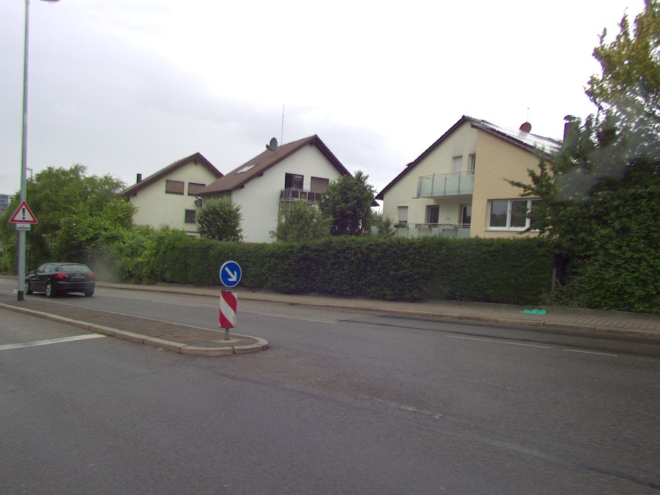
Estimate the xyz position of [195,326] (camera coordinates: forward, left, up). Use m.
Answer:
(10.70, 3.20, -1.82)

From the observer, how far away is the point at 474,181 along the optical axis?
2361 centimetres

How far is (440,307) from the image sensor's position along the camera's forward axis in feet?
48.7

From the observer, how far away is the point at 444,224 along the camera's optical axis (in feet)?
90.0

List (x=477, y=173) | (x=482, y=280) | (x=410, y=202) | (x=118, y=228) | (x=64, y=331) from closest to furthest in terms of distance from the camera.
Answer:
(x=64, y=331) → (x=482, y=280) → (x=477, y=173) → (x=410, y=202) → (x=118, y=228)

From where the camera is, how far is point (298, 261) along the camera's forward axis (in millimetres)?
18987

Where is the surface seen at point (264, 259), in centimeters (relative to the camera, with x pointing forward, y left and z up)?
(2054, 296, -50)

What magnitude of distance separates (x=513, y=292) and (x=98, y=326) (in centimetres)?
1109

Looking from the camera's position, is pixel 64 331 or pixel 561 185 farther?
pixel 561 185

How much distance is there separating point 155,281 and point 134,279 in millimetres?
2101

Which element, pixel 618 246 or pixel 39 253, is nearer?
pixel 618 246

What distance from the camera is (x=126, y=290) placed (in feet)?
82.7

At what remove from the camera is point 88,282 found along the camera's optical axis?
58.5 feet

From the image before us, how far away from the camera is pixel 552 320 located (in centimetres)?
1168

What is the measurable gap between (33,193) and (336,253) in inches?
1420

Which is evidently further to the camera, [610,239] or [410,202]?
[410,202]

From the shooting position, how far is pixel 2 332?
374 inches

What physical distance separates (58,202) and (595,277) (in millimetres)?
38449

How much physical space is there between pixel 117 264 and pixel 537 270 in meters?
27.7

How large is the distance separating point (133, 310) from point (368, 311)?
7.54 meters

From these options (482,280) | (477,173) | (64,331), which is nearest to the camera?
(64,331)

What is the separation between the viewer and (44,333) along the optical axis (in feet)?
30.8

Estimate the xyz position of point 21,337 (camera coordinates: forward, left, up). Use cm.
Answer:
(896, 622, -176)
